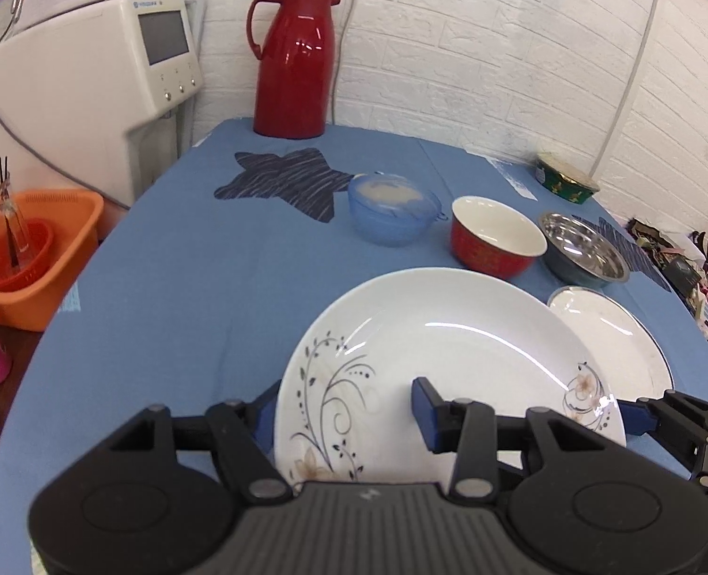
Looking through the camera, the surface at column 541, row 225 is about 39 cm away.
From where the picture was taken, the surface at column 520, row 305 is about 19 cm away.
From the lens, the surface at column 88, row 314 is about 24 cm away.
From the surface at column 88, row 314 to the surface at column 429, row 55 it is 71 cm.
